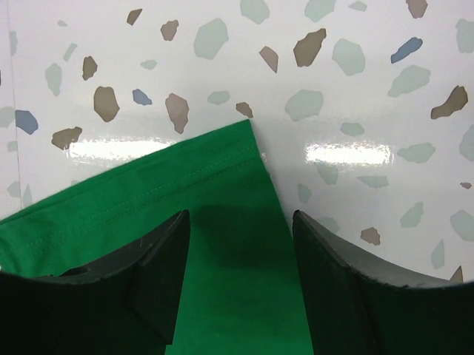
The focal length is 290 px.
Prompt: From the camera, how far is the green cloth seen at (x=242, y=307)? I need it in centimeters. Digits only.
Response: 16.4

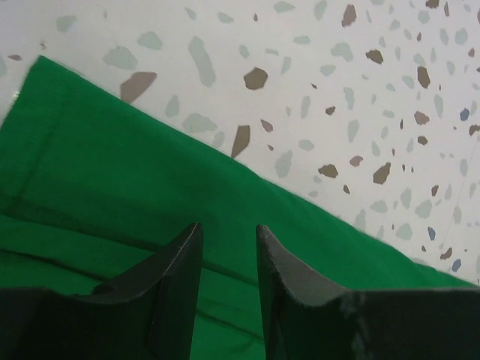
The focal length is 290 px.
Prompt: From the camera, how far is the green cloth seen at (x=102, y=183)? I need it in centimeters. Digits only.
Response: 16.5

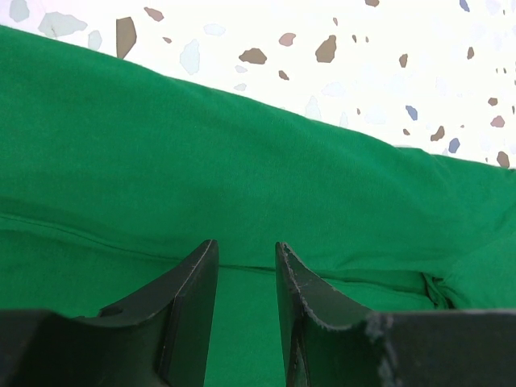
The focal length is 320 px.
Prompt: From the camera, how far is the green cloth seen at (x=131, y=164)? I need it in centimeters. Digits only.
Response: 17.7

